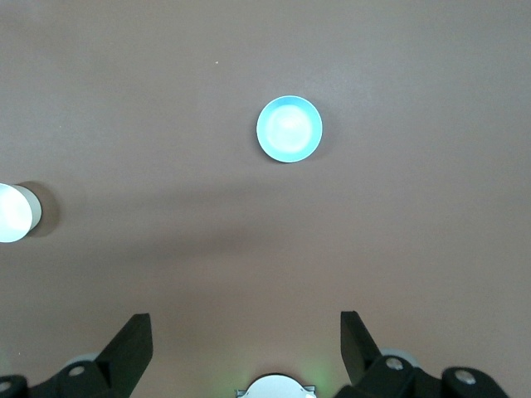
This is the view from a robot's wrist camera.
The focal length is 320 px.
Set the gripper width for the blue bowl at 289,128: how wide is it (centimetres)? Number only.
12.2
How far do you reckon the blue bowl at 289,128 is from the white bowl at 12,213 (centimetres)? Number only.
56.0
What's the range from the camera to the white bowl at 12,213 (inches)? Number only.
24.3
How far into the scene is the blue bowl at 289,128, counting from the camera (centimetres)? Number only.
62.0
